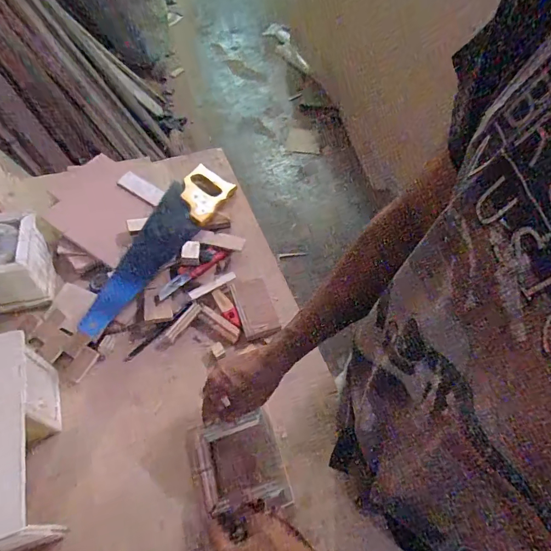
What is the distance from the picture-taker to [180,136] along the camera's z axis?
2.17 m

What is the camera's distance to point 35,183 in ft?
2.43

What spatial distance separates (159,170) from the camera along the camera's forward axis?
0.79 metres

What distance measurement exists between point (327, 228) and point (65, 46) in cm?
121.4

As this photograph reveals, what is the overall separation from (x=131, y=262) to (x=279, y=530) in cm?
43.9

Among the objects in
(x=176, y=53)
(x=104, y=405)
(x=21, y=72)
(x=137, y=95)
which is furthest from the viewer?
(x=176, y=53)

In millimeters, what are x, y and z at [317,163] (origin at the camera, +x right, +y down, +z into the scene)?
(226, -604, 2117)

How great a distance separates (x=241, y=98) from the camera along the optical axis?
224.2 centimetres

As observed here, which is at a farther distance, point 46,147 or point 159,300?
point 46,147

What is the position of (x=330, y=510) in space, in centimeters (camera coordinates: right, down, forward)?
(7.3, 31.1, 53.2)

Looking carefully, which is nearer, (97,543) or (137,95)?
(97,543)

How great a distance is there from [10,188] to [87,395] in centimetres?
39.6

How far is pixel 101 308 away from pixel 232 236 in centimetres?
24.5

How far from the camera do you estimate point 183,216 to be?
714mm

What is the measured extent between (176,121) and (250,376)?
1976 millimetres

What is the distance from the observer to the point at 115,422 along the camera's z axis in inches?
22.92

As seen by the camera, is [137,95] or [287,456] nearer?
[287,456]

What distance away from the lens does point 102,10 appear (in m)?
2.17

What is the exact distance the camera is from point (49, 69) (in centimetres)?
123.9

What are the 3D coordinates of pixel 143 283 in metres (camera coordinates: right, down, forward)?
(-0.216, 0.012, 0.663)

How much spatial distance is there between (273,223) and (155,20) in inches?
64.65

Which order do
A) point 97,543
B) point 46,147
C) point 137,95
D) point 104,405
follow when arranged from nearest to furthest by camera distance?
1. point 97,543
2. point 104,405
3. point 46,147
4. point 137,95

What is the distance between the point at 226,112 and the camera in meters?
2.25
